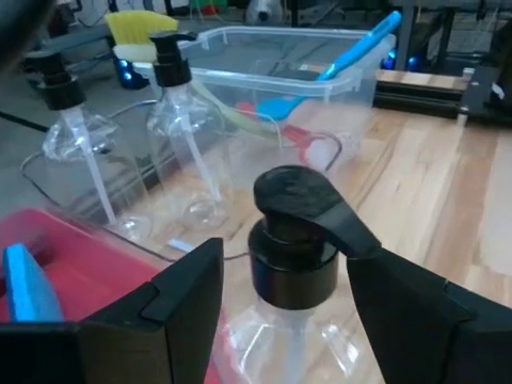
The left/right displacement of the blue sponge at (x=32, y=298) relative to the tool tip is 17 centimeters left.
Projected onto the approach axis, the distance from the fingertips to the blue sponge at (x=32, y=298) comes to 11 centimeters.
In this camera frame, the fingers aim at the blue sponge at (x=32, y=298) once they move down.
